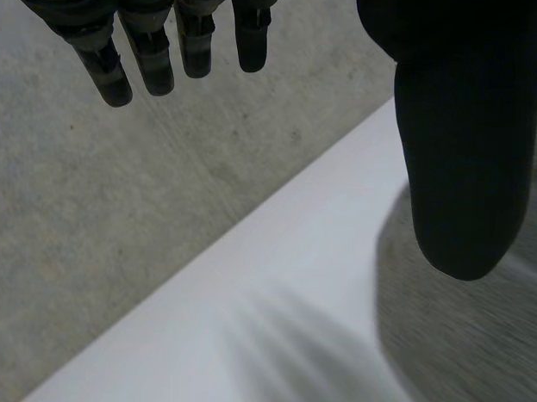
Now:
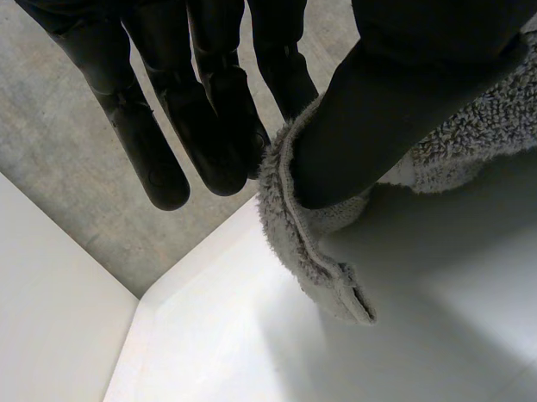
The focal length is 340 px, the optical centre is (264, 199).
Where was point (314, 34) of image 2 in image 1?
[197, 157]
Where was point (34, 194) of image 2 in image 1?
out of view
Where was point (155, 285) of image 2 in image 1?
out of view
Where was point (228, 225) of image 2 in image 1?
[93, 355]
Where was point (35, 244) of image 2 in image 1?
out of view
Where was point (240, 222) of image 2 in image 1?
[104, 359]
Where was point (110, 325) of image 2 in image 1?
out of view
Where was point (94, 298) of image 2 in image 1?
out of view
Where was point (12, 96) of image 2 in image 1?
out of view
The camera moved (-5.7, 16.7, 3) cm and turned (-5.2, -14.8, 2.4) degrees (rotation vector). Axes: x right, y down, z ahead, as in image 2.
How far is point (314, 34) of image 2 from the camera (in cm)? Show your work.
In image 1: (197, 157)
Lens distortion: small
Corrected for the turn = (197, 157) rotated by (5.2, 14.8, -2.4) degrees = (283, 127)
Parallax in y = 127 - 34 = 93 px
Pixels from centre = 127 - 199 = -72 px
Depth = (focal length * move down - pixels from centre * move ahead) / parallax = (340 * 16.7 - (-72) * 3) / 93 = (5678 - (-216)) / 93 = 5894 / 93 = 63.4 cm
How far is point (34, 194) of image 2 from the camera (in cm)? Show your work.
In image 1: out of view, so can't triangulate
Depth ≈ 58.5 cm
